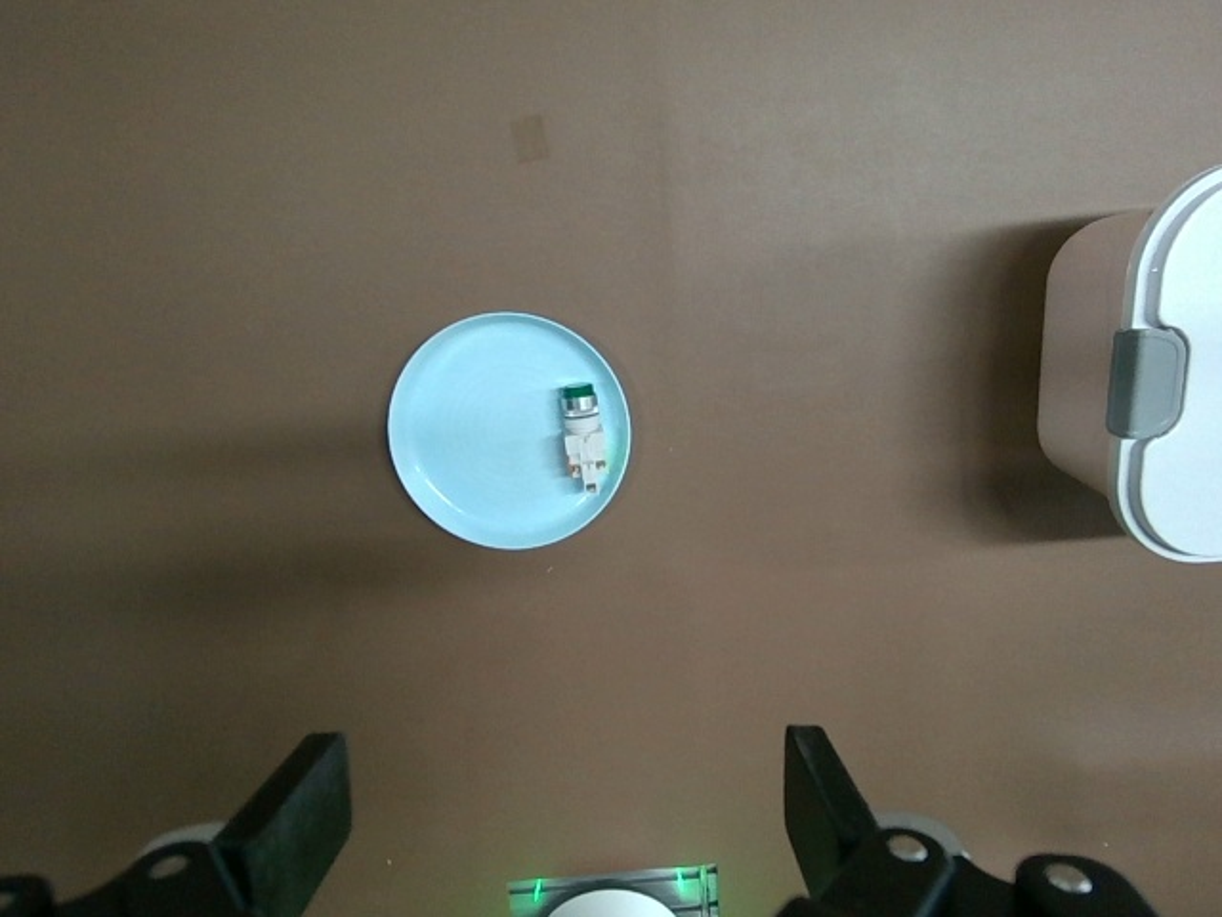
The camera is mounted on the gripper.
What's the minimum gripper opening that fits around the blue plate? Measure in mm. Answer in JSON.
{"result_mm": 185}

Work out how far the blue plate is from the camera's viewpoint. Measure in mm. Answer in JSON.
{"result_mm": 576}

